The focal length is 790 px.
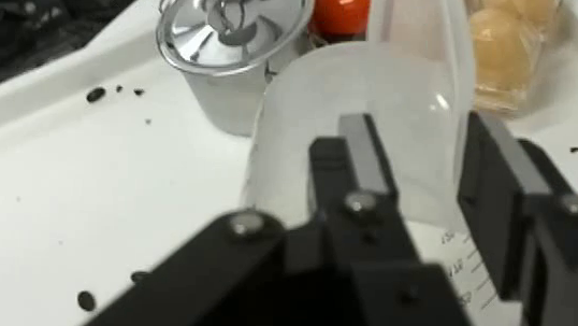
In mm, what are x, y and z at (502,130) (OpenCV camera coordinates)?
(43, -7, 161)

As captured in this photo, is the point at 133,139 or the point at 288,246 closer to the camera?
the point at 288,246

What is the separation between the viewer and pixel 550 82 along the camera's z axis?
18.02 inches

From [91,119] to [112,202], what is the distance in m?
0.074

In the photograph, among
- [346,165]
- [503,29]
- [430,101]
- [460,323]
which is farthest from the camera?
[503,29]

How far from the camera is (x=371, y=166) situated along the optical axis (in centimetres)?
14.6

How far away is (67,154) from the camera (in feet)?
1.727

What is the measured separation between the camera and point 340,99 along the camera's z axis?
204 mm

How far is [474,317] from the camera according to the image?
1.270ft

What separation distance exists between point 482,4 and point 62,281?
0.289 m

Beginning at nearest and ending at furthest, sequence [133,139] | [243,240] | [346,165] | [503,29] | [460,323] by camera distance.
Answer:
[460,323] < [243,240] < [346,165] < [503,29] < [133,139]

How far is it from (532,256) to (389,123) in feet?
0.220

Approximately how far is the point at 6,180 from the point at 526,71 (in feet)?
1.113

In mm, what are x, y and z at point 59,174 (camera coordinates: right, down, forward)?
(-151, 7, 517)

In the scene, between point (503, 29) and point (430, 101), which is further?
point (503, 29)

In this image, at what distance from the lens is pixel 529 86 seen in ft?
1.400

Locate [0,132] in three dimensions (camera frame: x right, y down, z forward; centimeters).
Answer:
(-20.2, -2.1, 54.9)

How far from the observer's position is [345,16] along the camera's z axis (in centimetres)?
47.6

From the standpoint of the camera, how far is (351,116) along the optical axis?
166 millimetres

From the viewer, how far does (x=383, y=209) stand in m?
0.129

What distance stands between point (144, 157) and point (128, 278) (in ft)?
0.274

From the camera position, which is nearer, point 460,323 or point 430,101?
point 460,323

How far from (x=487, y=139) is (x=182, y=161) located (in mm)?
355
